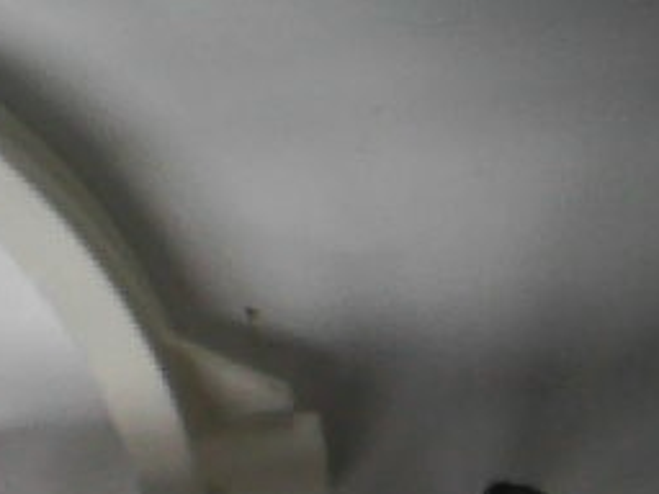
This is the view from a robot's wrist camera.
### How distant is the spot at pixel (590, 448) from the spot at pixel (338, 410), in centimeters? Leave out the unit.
2.8

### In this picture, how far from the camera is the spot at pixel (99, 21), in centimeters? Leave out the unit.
13.2

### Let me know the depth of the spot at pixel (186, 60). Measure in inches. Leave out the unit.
5.3

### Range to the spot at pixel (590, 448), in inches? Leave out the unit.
5.8

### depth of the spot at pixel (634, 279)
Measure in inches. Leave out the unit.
5.7

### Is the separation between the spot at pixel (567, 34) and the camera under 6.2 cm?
no

